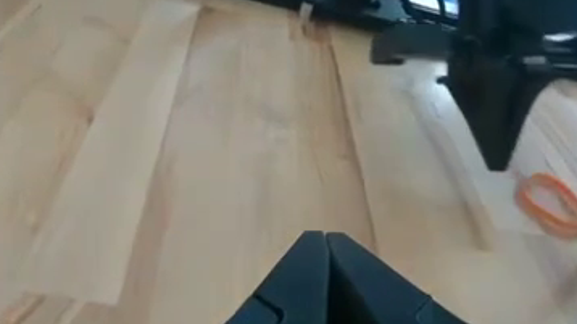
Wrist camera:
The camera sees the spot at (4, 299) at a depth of 0.225 metres.
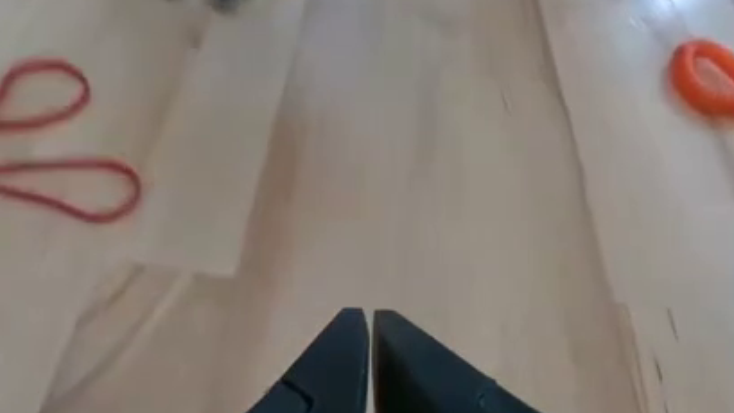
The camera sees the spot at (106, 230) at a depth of 0.205 metres.
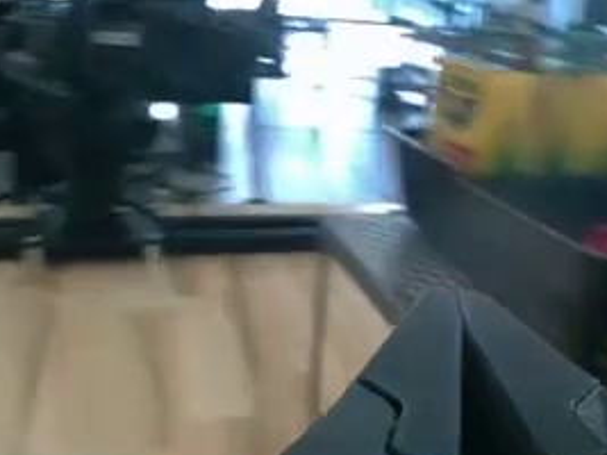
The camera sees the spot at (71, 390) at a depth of 0.498 metres.
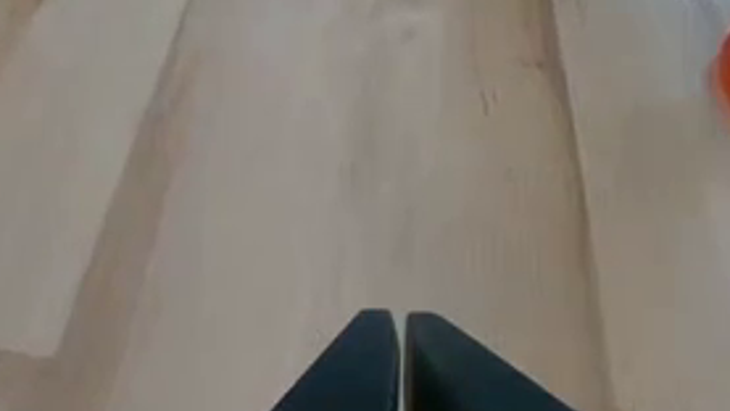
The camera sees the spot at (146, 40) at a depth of 0.279 metres.
